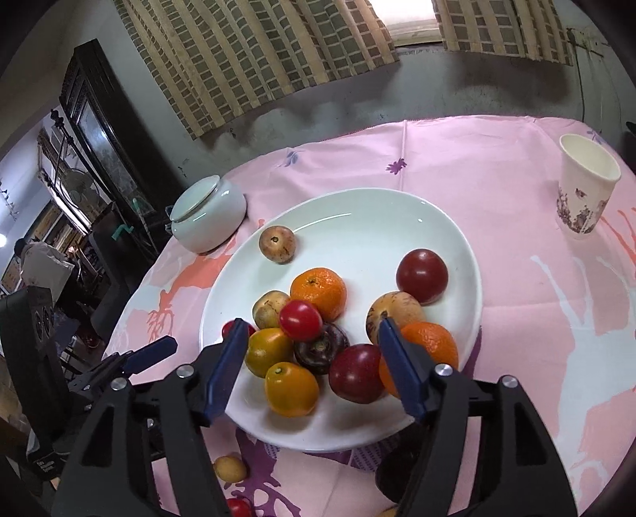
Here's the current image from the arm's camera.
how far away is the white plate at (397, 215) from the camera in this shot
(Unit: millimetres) 229 millimeters
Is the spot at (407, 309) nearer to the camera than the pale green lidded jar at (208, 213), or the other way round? the spot at (407, 309)
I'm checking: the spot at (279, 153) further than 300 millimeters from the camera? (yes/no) yes
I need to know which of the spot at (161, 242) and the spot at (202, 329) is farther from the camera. the spot at (161, 242)
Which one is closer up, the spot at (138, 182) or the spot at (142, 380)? the spot at (142, 380)
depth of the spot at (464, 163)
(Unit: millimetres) 250 millimeters
